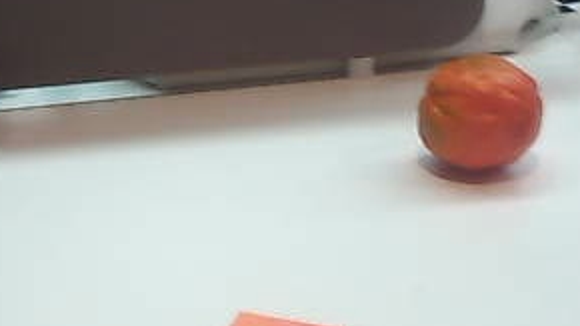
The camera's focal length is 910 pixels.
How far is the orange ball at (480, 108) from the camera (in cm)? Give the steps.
True span ≈ 7.3 cm
Endpoints: (480, 55), (480, 169)
Span in pixels = 169 - 55 = 114 px
Distance = focal length * true span / span in pixels = 910 * 7.3 / 114 = 58.3 cm
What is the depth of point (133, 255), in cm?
54.8
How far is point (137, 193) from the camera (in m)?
0.626
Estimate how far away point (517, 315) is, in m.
0.459
